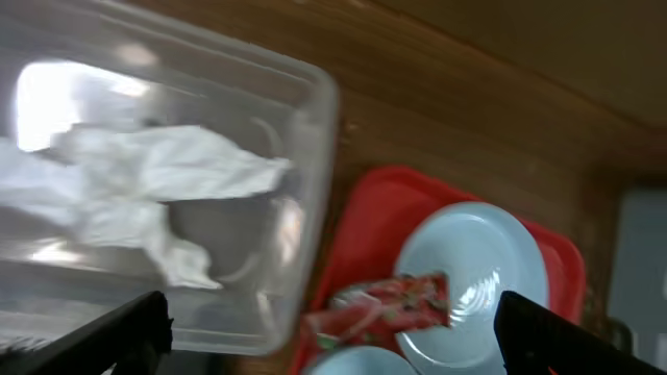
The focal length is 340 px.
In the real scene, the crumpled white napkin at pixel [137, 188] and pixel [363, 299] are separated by 20.2 cm, point to point.
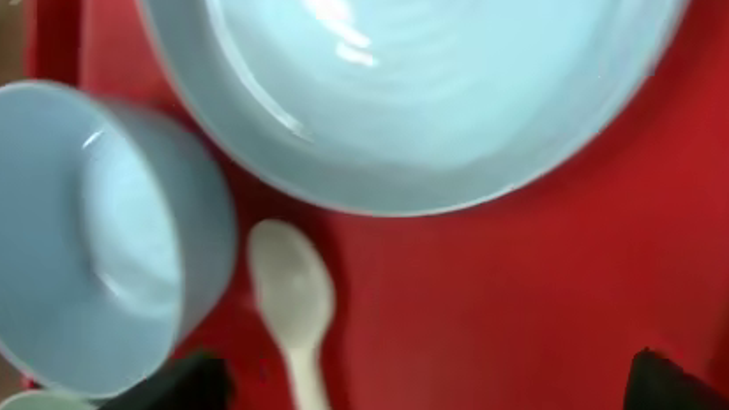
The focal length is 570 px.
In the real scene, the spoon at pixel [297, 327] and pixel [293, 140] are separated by 7.4 cm, point to point.
